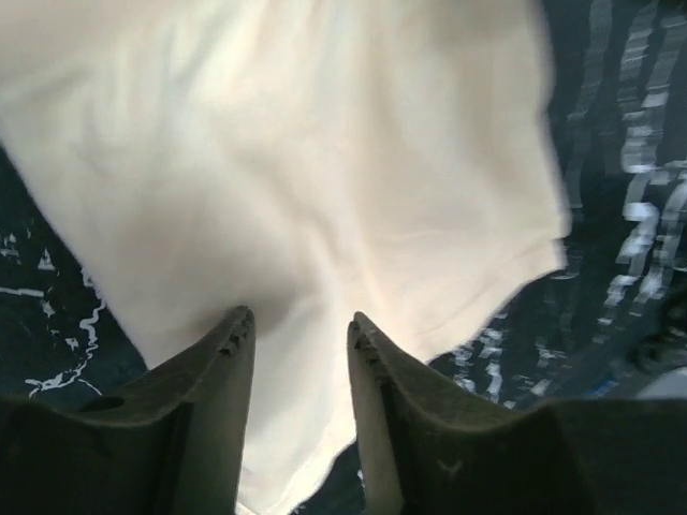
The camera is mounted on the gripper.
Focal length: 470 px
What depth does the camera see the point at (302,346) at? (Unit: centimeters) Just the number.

18.4

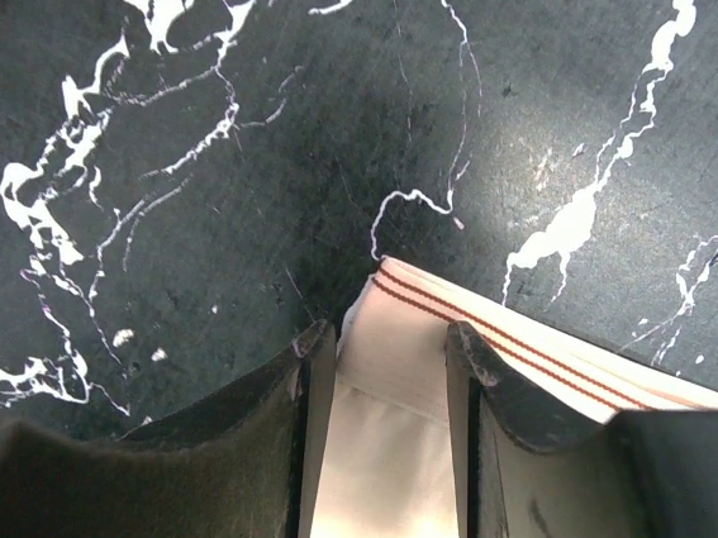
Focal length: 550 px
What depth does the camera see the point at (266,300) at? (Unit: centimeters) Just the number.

15.8

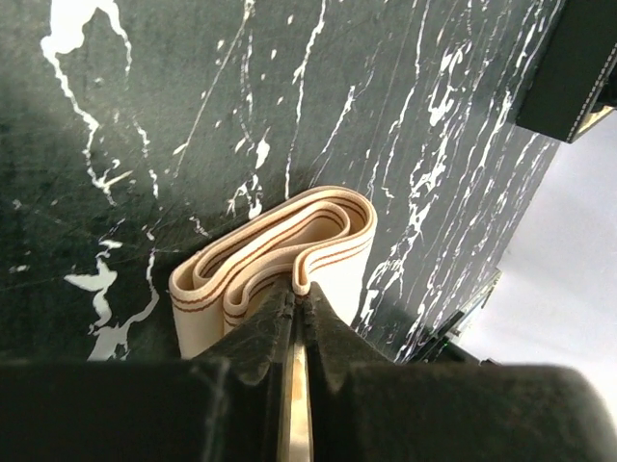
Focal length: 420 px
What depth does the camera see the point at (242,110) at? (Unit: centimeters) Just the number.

12.1

